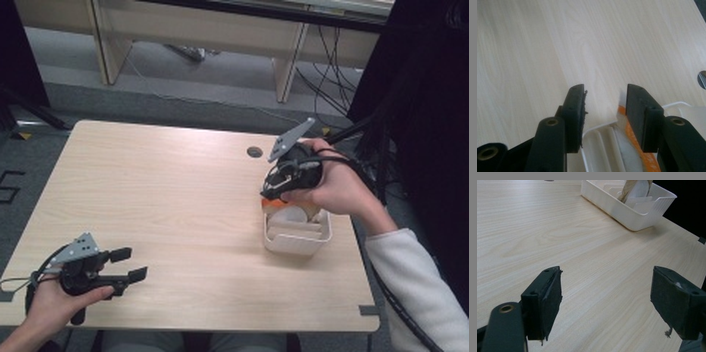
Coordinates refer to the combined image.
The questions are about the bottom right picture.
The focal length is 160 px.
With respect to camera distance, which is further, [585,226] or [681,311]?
[585,226]

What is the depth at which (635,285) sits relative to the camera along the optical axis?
0.25 metres

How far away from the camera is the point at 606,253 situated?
29.0cm

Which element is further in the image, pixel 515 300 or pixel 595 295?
pixel 595 295

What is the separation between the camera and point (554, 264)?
233mm

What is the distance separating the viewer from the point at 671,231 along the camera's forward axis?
0.46 metres

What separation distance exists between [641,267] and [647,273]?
0.02 meters

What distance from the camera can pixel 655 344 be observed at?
18.5cm

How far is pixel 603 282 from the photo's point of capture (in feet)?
0.77

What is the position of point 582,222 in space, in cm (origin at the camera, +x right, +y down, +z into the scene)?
(-2.0, -9.7, 34.8)

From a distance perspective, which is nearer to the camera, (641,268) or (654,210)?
(641,268)

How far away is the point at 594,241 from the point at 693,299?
251 mm

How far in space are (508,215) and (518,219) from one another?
0.77 inches

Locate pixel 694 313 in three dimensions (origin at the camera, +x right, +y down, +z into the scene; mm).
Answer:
(46, 21, 67)

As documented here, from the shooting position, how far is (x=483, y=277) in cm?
18.6

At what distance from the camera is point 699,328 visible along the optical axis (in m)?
0.07

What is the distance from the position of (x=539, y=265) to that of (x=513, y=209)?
0.16 m
